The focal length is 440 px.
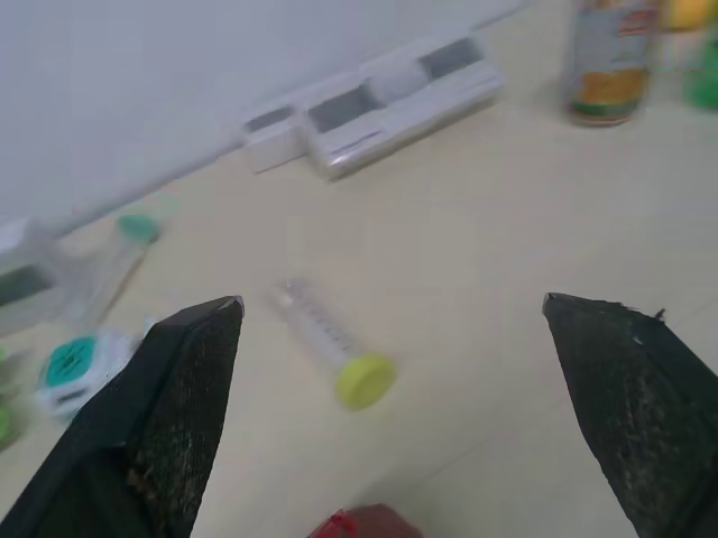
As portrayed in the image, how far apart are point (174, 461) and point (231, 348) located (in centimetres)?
3.1

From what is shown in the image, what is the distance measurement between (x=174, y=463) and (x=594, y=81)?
419 mm

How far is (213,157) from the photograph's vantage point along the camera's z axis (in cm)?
50.0

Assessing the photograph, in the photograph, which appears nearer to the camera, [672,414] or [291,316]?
[672,414]

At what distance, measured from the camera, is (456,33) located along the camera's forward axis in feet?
1.439

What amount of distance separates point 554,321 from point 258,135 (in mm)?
408

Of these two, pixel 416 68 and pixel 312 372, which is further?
pixel 416 68

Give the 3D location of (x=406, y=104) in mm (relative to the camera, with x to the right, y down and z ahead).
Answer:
(44, -158, 418)

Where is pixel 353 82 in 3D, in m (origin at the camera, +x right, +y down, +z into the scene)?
(-0.006, -0.180, 0.421)

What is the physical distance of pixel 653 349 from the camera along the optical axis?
0.225 feet

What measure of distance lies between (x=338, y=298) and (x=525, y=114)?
0.892 ft

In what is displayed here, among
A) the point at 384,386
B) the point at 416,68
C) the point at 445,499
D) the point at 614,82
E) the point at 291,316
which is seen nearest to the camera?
the point at 445,499

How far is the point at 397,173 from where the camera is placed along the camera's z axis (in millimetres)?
414

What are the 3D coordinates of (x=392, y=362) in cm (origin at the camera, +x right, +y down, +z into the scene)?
(2.0, 5.8, 28.0)

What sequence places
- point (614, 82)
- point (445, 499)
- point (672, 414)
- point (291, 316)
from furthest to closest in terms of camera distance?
point (614, 82) → point (291, 316) → point (445, 499) → point (672, 414)

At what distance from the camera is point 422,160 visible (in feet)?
1.370

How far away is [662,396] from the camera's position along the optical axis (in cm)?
6.4

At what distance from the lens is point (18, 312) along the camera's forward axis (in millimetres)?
384

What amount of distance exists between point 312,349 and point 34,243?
0.857ft

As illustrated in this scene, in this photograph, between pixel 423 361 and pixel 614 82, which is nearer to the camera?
pixel 423 361

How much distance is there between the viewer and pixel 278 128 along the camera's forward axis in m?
0.446

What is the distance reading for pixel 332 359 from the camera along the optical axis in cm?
27.9
